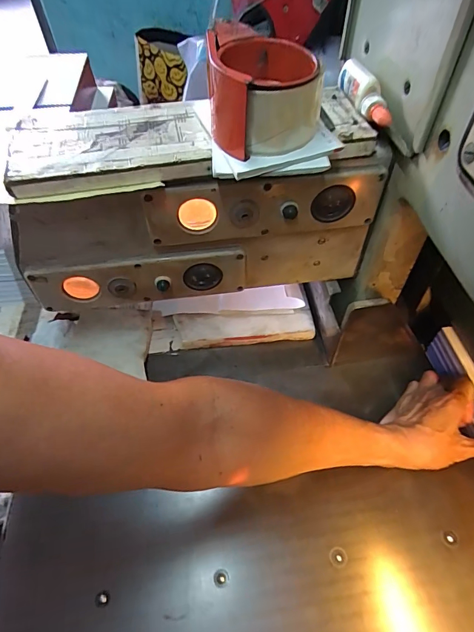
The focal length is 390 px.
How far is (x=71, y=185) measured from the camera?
1.059 ft

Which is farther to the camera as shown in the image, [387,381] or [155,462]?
[387,381]

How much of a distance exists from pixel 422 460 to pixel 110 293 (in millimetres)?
385

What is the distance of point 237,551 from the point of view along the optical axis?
0.404m

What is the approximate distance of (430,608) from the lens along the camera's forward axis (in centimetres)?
37.1

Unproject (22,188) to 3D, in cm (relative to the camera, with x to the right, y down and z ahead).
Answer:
(-17.3, -10.3, 31.7)

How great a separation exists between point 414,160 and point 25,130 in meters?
0.351

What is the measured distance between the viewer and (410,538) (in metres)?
0.409

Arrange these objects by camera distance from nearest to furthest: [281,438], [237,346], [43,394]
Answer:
1. [43,394]
2. [281,438]
3. [237,346]

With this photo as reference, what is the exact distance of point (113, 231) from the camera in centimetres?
39.0

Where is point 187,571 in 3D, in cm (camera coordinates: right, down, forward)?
(-4.9, 25.5, 39.2)

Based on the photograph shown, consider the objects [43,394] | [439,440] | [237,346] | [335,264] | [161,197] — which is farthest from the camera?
[237,346]

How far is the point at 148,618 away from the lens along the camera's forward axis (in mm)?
369

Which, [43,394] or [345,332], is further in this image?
[345,332]

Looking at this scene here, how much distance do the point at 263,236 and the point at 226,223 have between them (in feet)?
0.157

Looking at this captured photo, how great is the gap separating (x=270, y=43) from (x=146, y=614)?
0.517 meters

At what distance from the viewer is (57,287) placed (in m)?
0.431

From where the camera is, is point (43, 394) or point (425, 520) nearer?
point (43, 394)

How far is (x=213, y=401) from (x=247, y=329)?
27.6 centimetres

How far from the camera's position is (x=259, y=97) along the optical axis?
11.15 inches

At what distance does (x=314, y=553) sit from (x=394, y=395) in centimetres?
21.4

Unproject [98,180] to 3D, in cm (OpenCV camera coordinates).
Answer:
(-11.5, -11.2, 32.4)

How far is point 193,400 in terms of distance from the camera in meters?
0.272
